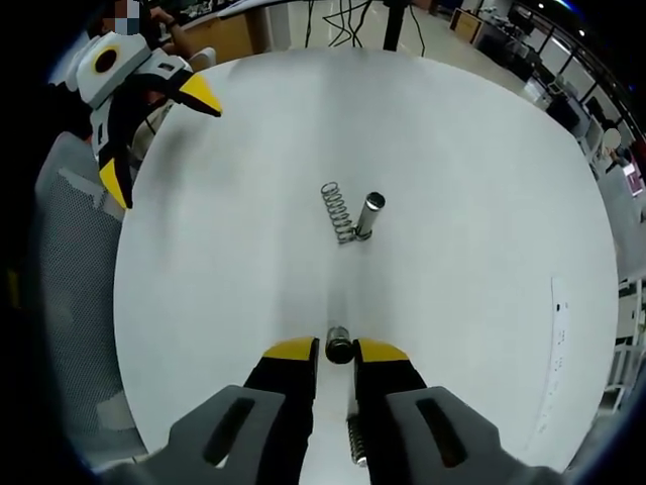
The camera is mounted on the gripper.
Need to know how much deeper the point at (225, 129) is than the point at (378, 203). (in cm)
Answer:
Just about 8.8 cm.
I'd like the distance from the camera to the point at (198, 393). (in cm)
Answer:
The camera is 13.6 cm from the point at (198, 393).
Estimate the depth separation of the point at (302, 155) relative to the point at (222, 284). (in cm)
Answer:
Something like 3.3 cm.
